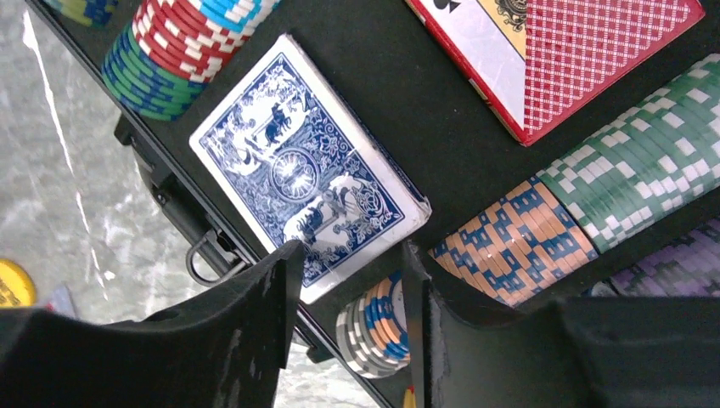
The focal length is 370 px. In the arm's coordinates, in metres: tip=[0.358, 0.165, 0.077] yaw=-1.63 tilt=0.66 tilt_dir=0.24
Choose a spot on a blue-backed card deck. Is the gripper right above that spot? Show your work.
Blue-backed card deck: pixel (311, 182)
Where the gripper would land: (352, 248)
Gap right in the picture ≈ -0.018 m
Gap up in the picture ≈ 0.027 m
Picture right, in the arm's axes = (cos(yaw), sin(yaw)) = (cos(-1.63), sin(-1.63)) = (-0.059, -0.998)
Picture up, in the arm's axes = (-sin(yaw), cos(yaw)) = (0.998, -0.059)
Move = gap right × picture right + gap up × picture up = -0.018 × (-0.059, -0.998) + 0.027 × (0.998, -0.059) = (0.028, 0.016) m
Goal = tip + move = (0.358, 0.165) + (0.028, 0.016) = (0.386, 0.181) m
Distance to move = √(0.028² + 0.016²) = 0.032 m
Lined up (within 0.02 m)? 0.032 ≥ 0.02, so no
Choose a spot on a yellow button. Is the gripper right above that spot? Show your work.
Yellow button: pixel (19, 293)
Where the gripper would land: (352, 248)
Gap right in the picture ≈ -0.284 m
Gap up in the picture ≈ -0.081 m
Picture right, in the arm's axes = (cos(yaw), sin(yaw)) = (cos(-1.63), sin(-1.63)) = (-0.059, -0.998)
Picture up, in the arm's axes = (-sin(yaw), cos(yaw)) = (0.998, -0.059)
Move = gap right × picture right + gap up × picture up = -0.284 × (-0.059, -0.998) + (-0.081) × (0.998, -0.059) = (-0.064, 0.288) m
Goal = tip + move = (0.358, 0.165) + (-0.064, 0.288) = (0.294, 0.453) m
Distance to move = √((-0.064)² + 0.288²) = 0.295 m
Lined up (within 0.02 m)? 0.295 ≥ 0.02, so no
